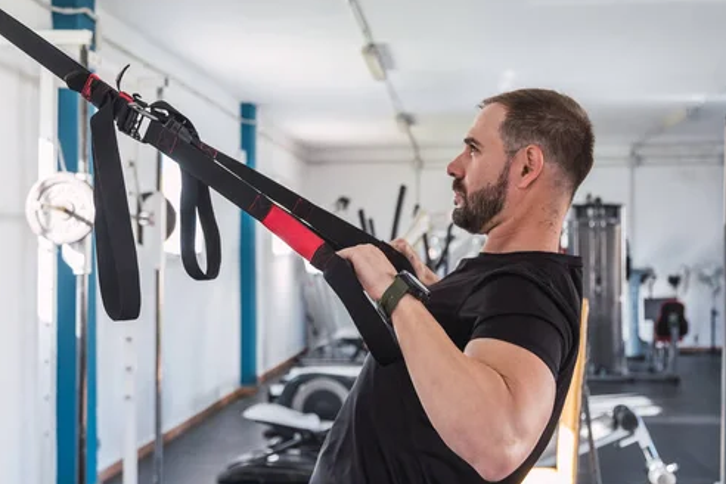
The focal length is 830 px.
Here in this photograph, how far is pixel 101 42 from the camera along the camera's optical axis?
4441 mm

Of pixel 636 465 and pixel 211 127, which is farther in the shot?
pixel 211 127

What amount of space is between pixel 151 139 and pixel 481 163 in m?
0.49

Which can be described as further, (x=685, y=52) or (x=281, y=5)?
(x=685, y=52)

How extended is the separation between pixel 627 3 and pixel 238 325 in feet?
15.7

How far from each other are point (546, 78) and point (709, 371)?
4512 millimetres

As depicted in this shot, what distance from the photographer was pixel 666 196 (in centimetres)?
1145

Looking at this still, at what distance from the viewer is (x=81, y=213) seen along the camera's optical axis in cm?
312

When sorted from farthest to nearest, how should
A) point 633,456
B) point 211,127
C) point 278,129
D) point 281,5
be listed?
point 278,129
point 211,127
point 633,456
point 281,5

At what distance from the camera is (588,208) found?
9243 mm

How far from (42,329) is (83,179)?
599 mm

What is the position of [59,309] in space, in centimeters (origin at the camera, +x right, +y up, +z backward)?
(-153, -34, -421)

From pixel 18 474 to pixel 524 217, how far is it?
3516mm

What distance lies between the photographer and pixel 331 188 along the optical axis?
11.9 metres

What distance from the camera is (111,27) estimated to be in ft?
16.1

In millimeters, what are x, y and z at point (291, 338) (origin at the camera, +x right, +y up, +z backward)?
(-904, -1221, -10509)

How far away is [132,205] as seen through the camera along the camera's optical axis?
4.35 meters

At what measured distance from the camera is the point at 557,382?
110 cm

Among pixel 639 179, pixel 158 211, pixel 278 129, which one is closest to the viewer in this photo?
pixel 158 211

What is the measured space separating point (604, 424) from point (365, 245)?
365 cm

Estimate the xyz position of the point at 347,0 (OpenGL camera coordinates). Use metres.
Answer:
(-0.08, 1.29, -4.46)

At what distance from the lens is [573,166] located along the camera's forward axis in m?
1.20

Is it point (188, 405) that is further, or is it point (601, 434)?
point (188, 405)
